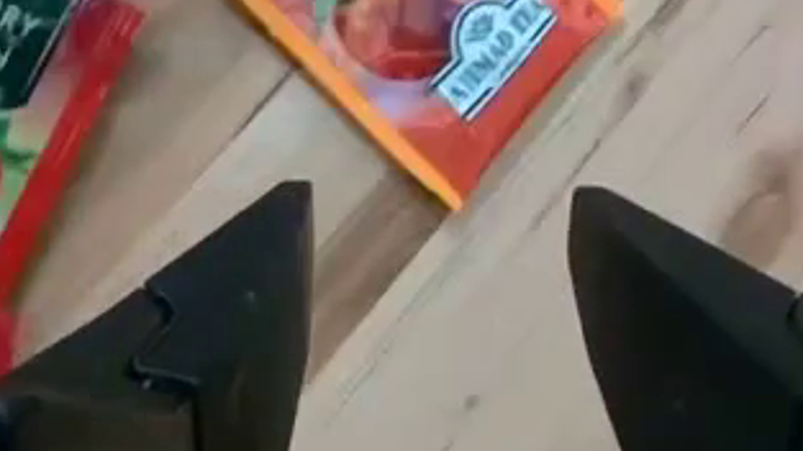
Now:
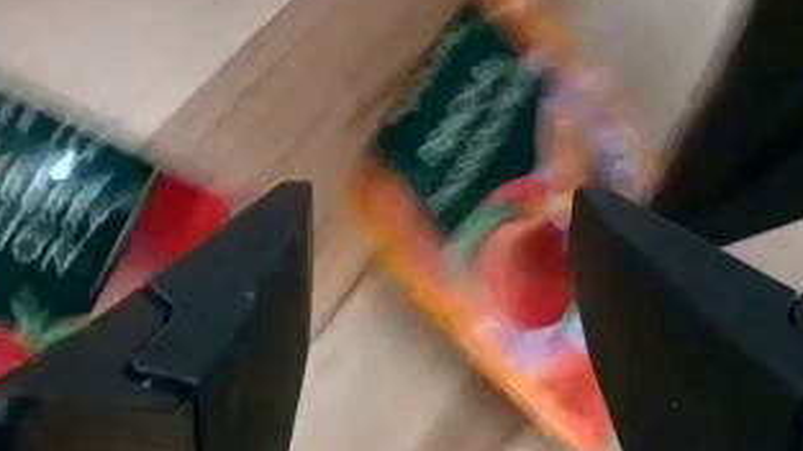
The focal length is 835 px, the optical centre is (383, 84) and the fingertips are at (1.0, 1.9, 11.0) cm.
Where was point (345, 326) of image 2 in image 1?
[264, 121]
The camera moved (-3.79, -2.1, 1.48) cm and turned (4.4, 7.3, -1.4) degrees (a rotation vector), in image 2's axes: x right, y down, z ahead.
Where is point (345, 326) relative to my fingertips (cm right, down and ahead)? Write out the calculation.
Same point in image 1: (264, 121)
Lens distortion: small
Without the rotation = (264, 121) rotated by (-4.4, -7.3, 1.4) degrees = (150, 183)
Shift in x = 150 - 345 = -195 px
Pixels from centre = 150 - 383 = -233 px
Depth = (focal length * move right - pixels from centre * move ahead) / shift = (835 * (-3.79) - (-233) * 1.48) / (-195) = (-3164.65 - (-344.84)) / (-195) = -2819.81 / (-195) = 14.5 cm
Right of the camera = (x - centre x) * depth / focal length = (345 - 383) * 14.5 / 835 = -0.7 cm
Down from the camera = (y - centre y) * depth / focal length = (326 - 84) * 14.5 / 835 = 4.2 cm
Offset = (right, down, depth) - fingertips = (-0.7, 4.2, 14.5) - (1.0, 1.9, 11.0) = (-1.7, 2.3, 3.5) cm
Is that point where the fingertips would close? no
